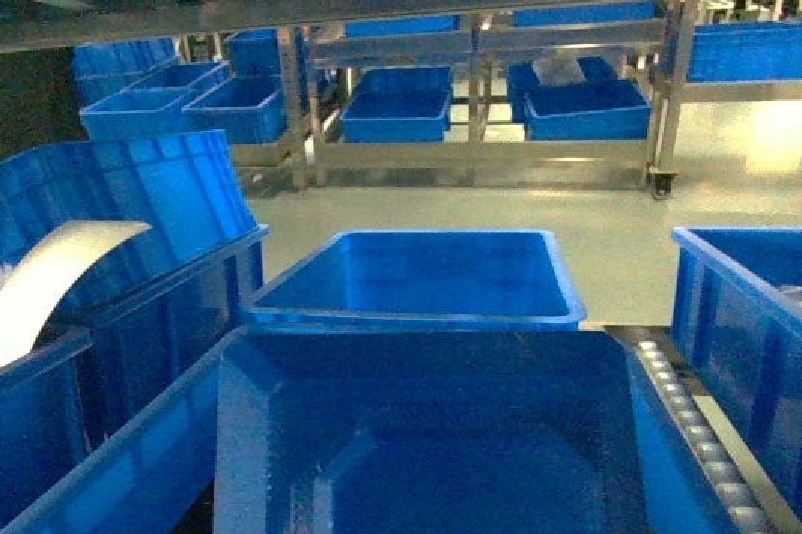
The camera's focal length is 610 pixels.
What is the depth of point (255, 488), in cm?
6.3
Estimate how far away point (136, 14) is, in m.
0.82
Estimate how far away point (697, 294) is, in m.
0.77
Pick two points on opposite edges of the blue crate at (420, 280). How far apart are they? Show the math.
Real span ≈ 32.6 cm
Endpoints: (274, 280), (571, 280)
Span in pixels = 571 - 274 = 297 px
